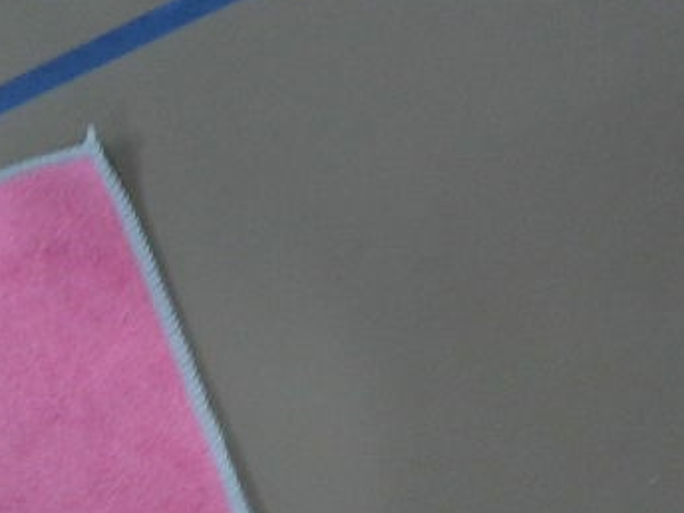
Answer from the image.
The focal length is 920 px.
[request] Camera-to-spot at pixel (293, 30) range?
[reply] 30.5 centimetres
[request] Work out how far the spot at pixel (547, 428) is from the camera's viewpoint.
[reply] 29.4 centimetres
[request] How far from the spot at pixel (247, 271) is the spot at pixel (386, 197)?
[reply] 5.5 centimetres
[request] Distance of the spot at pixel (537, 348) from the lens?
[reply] 29.2 centimetres
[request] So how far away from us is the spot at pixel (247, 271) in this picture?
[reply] 31.8 centimetres
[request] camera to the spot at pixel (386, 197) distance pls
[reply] 30.2 centimetres
